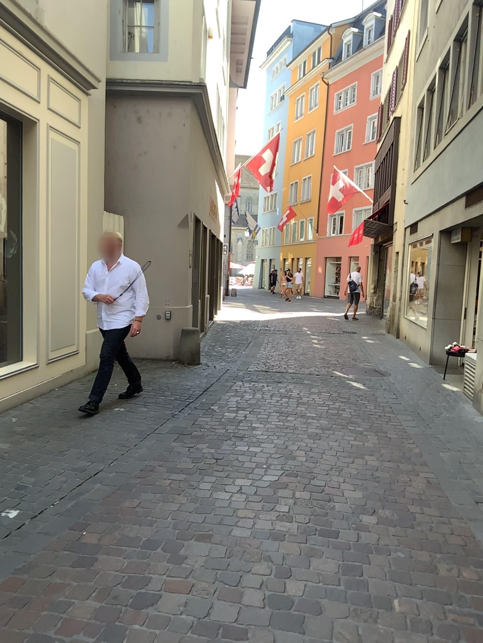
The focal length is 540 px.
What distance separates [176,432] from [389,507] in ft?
6.59

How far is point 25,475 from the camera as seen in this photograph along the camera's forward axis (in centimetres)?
358

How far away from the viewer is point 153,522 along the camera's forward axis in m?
2.96

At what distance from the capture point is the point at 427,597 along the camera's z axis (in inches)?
93.2

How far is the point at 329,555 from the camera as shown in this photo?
2.68 meters

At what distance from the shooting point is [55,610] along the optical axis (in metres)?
2.18

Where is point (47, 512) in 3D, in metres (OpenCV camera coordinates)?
(-1.11, 1.10, 3.07)

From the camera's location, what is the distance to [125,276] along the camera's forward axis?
16.1 feet

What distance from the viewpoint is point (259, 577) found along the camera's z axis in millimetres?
2451

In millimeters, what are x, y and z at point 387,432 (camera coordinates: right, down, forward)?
(1321, 1027, 4898)

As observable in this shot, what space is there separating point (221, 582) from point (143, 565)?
0.39m

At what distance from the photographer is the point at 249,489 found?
11.3 ft

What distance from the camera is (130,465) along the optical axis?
12.6 ft

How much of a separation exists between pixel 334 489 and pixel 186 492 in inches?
37.9

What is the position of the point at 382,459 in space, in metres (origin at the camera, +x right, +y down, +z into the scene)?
(1.08, 1.08, 4.15)
